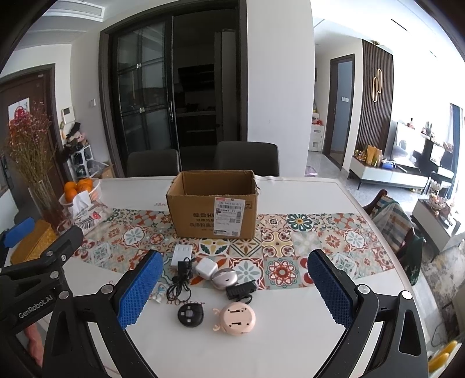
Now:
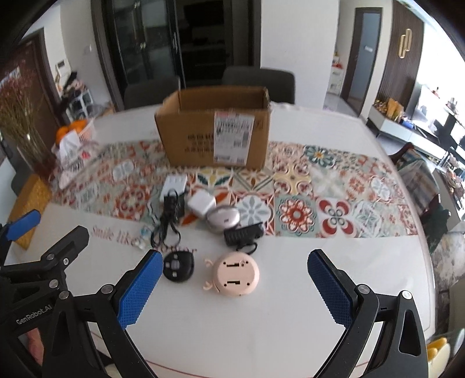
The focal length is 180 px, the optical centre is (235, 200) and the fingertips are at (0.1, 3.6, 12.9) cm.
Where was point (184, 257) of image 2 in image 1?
[195, 307]
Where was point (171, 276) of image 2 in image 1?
[185, 322]
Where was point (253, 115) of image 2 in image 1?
[244, 199]
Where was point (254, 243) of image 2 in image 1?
[249, 295]
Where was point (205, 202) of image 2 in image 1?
[209, 267]
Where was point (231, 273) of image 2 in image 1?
[234, 317]
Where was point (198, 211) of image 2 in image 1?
[204, 274]
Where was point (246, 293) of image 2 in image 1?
[247, 331]
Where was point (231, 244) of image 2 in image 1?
[232, 298]
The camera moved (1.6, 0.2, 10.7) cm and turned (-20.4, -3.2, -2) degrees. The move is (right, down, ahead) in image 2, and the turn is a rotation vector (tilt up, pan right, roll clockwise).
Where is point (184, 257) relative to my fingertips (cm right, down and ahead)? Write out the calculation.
Match in image 1: (195, 307)
Lens distortion: too large to triangulate
Depth by eye ≈ 27.8 cm
Right of the camera ≈ -8.4 cm
Down from the camera ≈ 9.4 cm
From the fingertips = (right, down, depth) - fingertips = (-8.4, 9.4, 27.8) - (0.1, 3.6, 12.9) = (-8.5, 5.8, 14.9) cm
Would the fingertips close on that exact spot? no
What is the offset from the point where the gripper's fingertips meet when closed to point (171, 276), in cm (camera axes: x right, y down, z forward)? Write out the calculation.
Match in image 1: (185, 322)
Lens distortion: too large to triangulate
Depth by eye ≈ 25.9 cm
Right of the camera ≈ -10.4 cm
Down from the camera ≈ 12.3 cm
From the fingertips = (right, down, depth) - fingertips = (-10.4, 12.3, 25.9) - (0.1, 3.6, 12.9) = (-10.5, 8.7, 13.0) cm
Would the fingertips close on that exact spot? no
